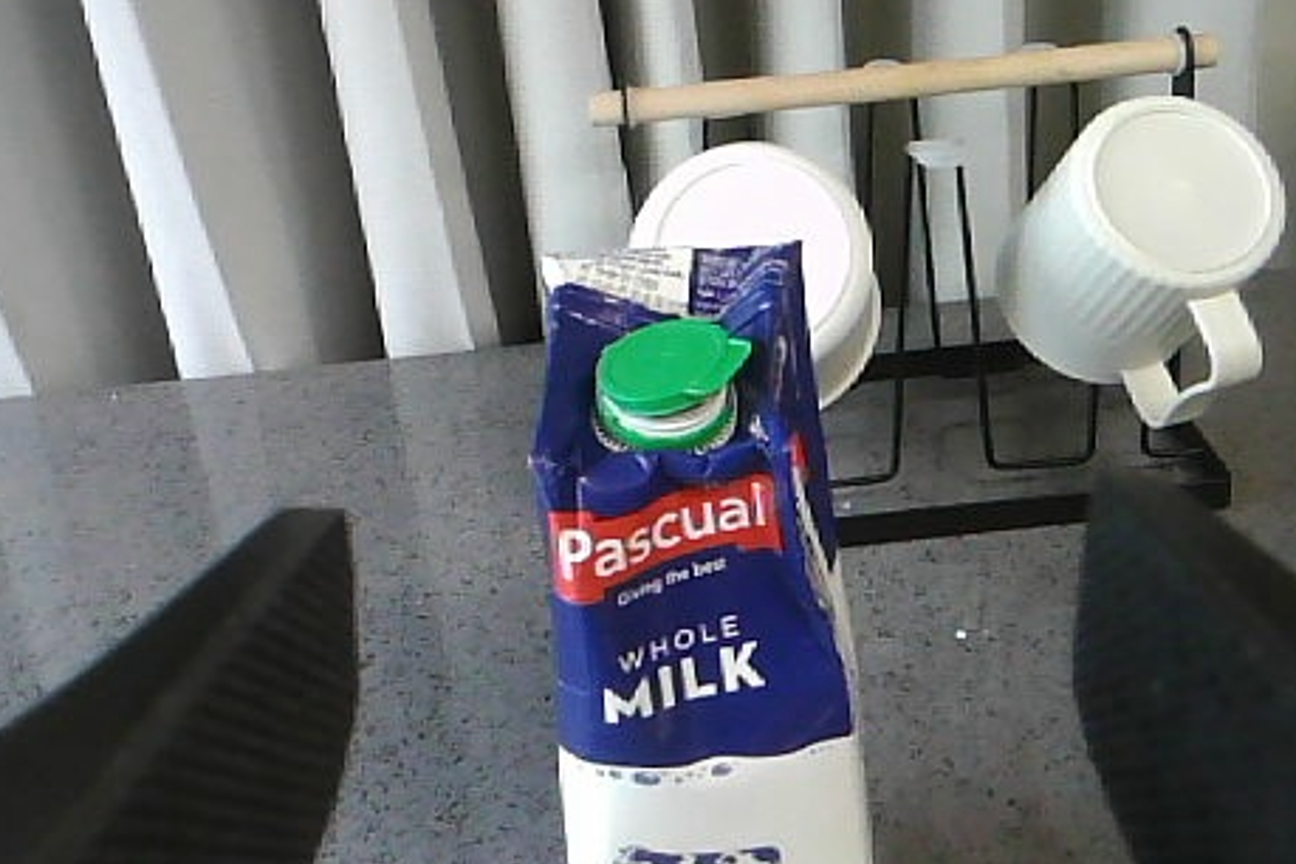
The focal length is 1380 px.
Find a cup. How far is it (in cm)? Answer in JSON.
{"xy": [1130, 249], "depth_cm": 46.4}
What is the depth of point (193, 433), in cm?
66.1
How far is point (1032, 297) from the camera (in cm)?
52.1
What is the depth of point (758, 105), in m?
0.529
